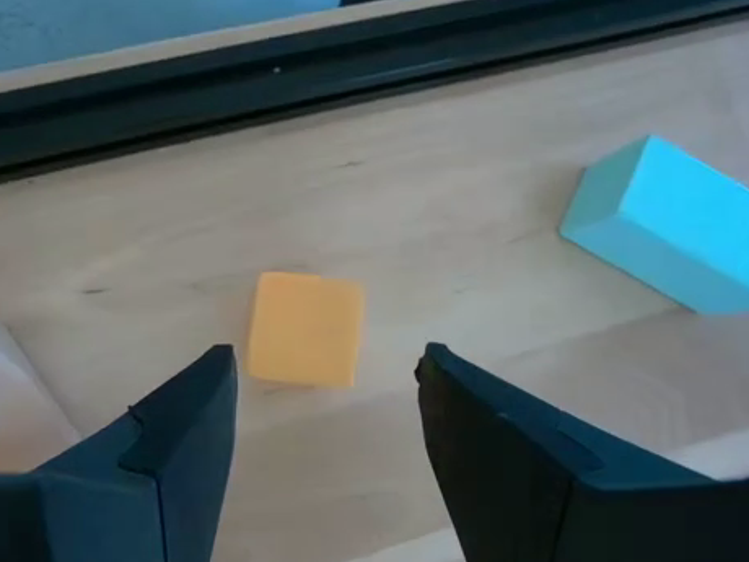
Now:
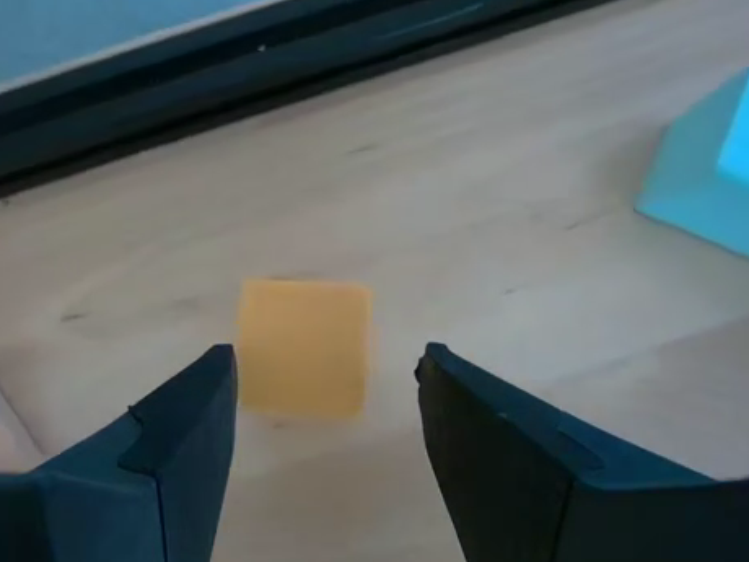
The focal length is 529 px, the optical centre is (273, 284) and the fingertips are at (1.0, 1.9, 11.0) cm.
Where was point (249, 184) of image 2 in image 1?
[253, 186]
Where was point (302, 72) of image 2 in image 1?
[308, 94]
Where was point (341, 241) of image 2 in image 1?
[328, 241]
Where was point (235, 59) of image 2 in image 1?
[253, 77]
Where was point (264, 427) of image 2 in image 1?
[264, 393]
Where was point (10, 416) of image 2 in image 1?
[39, 377]
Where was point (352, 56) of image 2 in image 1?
[350, 86]
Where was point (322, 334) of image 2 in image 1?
[326, 321]
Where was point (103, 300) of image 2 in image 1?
[120, 278]
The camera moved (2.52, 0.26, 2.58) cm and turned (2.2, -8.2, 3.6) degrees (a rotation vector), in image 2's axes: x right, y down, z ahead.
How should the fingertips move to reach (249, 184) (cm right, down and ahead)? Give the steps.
In image 1: (253, 186)
Lens distortion: small
With the camera's turn undone = (253, 186) rotated by (-2.2, 8.2, -3.6) degrees = (323, 206)
Shift in x = 323 - 249 = 74 px
Pixels from centre = 323 - 273 = 50 px
Depth = (focal length * move right - pixels from centre * move ahead) / shift = (529 * 2.52 - 50 * 2.58) / 74 = (1333.08 - 129) / 74 = 1204.08 / 74 = 16.3 cm
Right of the camera = (x - centre x) * depth / focal length = (249 - 273) * 16.3 / 529 = -0.7 cm
Down from the camera = (y - centre y) * depth / focal length = (184 - 284) * 16.3 / 529 = -3.1 cm
From the fingertips = (right, down, depth) - fingertips = (-0.7, -3.1, 16.3) - (1.0, 1.9, 11.0) = (-1.7, -5.0, 5.3) cm
Between the fingers? no
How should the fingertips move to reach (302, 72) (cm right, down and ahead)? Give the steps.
In image 1: (308, 94)
Lens distortion: small
With the camera's turn undone = (308, 94) rotated by (-2.2, 8.2, -3.6) degrees = (373, 109)
Shift in x = 373 - 302 = 71 px
Pixels from centre = 373 - 273 = 100 px
Depth = (focal length * move right - pixels from centre * move ahead) / shift = (529 * 2.52 - 100 * 2.58) / 71 = (1333.08 - 258) / 71 = 1075.08 / 71 = 15.1 cm
Right of the camera = (x - centre x) * depth / focal length = (302 - 273) * 15.1 / 529 = 0.8 cm
Down from the camera = (y - centre y) * depth / focal length = (72 - 284) * 15.1 / 529 = -6.1 cm
From the fingertips = (right, down, depth) - fingertips = (0.8, -6.1, 15.1) - (1.0, 1.9, 11.0) = (-0.2, -8.0, 4.1) cm
Between the fingers? no
